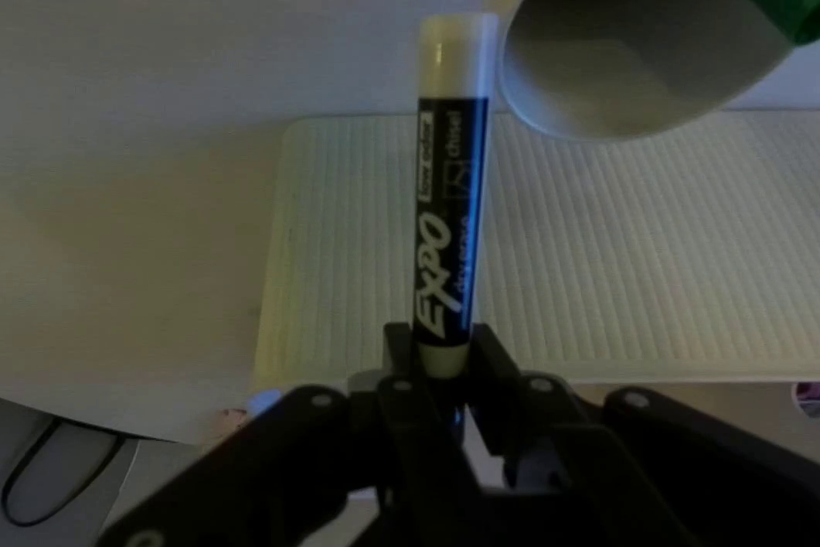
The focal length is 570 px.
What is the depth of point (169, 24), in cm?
26.3
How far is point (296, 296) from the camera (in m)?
0.239
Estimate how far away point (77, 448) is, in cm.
110.0
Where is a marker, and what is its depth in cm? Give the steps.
Position in the image: (450, 193)
Opposite edges: (415, 193), (481, 197)
Apparent span = √((481 - 415)² + (197 - 193)²) = 66 px
True span ≈ 1.6 cm
Depth = focal length × true span / apparent span = 570 × 1.6 / 66 = 13.8 cm
